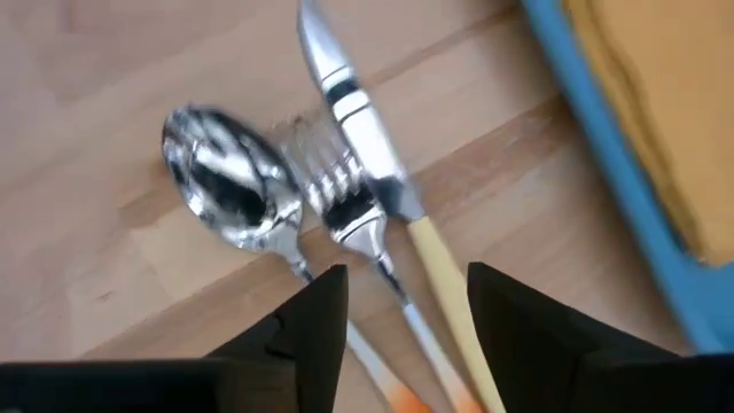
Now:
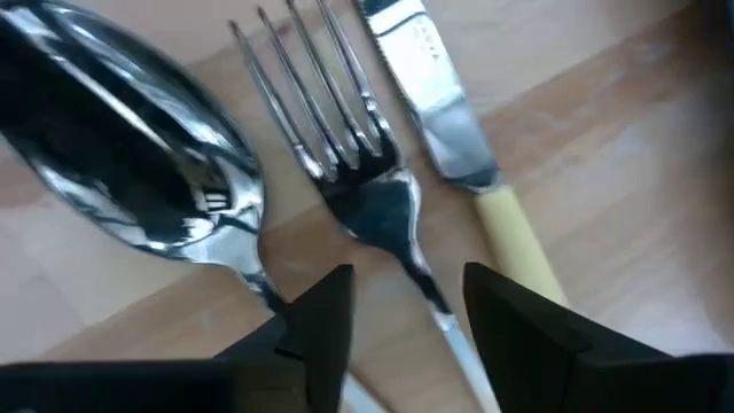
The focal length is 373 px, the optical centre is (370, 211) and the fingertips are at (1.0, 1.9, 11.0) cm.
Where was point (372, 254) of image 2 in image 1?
[355, 257]
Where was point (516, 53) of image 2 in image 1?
[445, 127]
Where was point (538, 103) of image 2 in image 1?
[462, 158]
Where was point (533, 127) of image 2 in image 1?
[460, 173]
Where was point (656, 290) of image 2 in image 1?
[563, 287]
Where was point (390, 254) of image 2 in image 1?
[367, 258]
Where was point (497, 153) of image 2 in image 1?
[425, 195]
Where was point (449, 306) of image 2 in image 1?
[407, 298]
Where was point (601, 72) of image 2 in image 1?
[504, 137]
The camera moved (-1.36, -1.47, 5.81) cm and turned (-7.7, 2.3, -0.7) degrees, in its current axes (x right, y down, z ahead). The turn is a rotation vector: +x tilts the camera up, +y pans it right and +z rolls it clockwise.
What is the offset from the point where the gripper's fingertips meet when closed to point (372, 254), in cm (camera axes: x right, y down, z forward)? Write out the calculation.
Match in image 1: (355, 257)
Lens distortion: small
Without the rotation = (355, 257) rotated by (7.7, -2.3, 0.7) degrees = (340, 206)
Disparity in y = 206 - 254 = -48 px
Pixels from centre = 206 - 211 = -5 px
Depth = (focal length · move down - pixels from centre · move ahead) / disparity = (373 · (-1.47) - (-5) · 5.81) / (-48) = (-548.31 - (-29.05)) / (-48) = -519.26 / (-48) = 10.8 cm
Right of the camera = (x - centre x) · depth / focal length = (372 - 370) · 10.8 / 373 = 0.1 cm
Down from the camera = (y - centre y) · depth / focal length = (254 - 211) · 10.8 / 373 = 1.2 cm
From the fingertips = (right, down, depth) - fingertips = (0.1, 1.2, 10.8) - (1.0, 1.9, 11.0) = (-0.9, -0.7, -0.2) cm
Would closing now pinch that exact spot? yes
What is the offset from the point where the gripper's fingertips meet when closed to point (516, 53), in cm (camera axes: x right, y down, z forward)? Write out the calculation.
Match in image 1: (445, 127)
Lens distortion: small
Without the rotation = (445, 127) rotated by (7.7, -2.3, 0.7) degrees = (434, 74)
Disparity in x = 434 - 516 = -82 px
Pixels from centre = 434 - 370 = 64 px
Depth = (focal length · move right - pixels from centre · move ahead) / disparity = (373 · (-1.36) - 64 · 5.81) / (-82) = (-507.28 - 371.84) / (-82) = -879.12 / (-82) = 10.7 cm
Right of the camera = (x - centre x) · depth / focal length = (516 - 370) · 10.7 / 373 = 4.2 cm
Down from the camera = (y - centre y) · depth / focal length = (53 - 211) · 10.7 / 373 = -4.5 cm
From the fingertips = (right, down, depth) - fingertips = (4.2, -4.5, 10.7) - (1.0, 1.9, 11.0) = (3.2, -6.4, -0.3) cm
Would closing now pinch that exact spot? no
